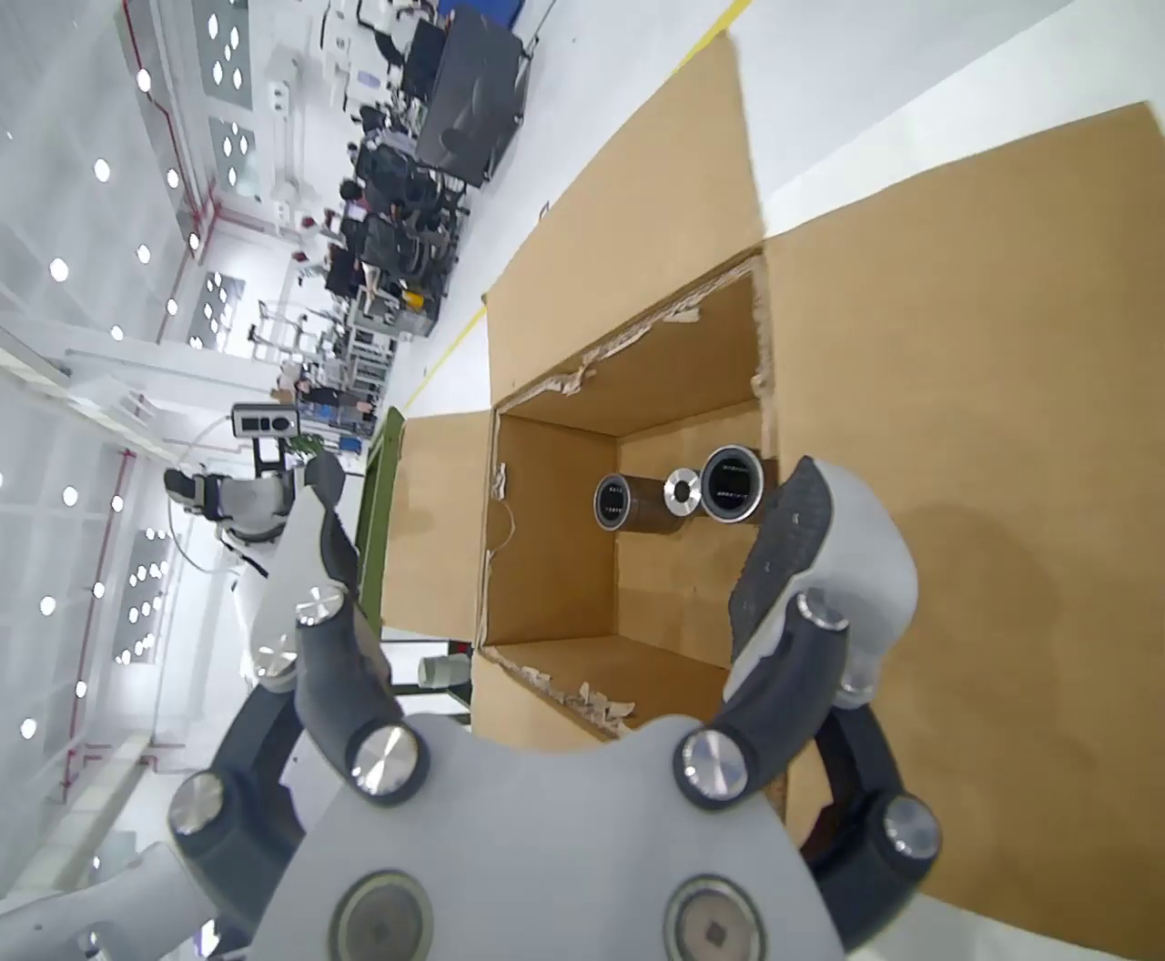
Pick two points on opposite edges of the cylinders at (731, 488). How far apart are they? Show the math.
Actual span ≈ 5.2 cm
Edge pixels: (731, 444), (731, 523)
Span in the image = 523 - 444 = 79 px
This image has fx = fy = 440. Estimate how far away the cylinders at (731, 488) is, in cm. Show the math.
Depth = focal length × actual span / span in the image = 440 × 5.2 / 79 = 29.0 cm
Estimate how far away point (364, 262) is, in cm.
399.7
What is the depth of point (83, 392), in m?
3.975
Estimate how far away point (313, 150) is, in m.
5.013
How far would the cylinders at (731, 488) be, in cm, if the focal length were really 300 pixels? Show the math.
Depth = focal length × actual span / span in the image = 300 × 5.2 / 79 = 19.7 cm
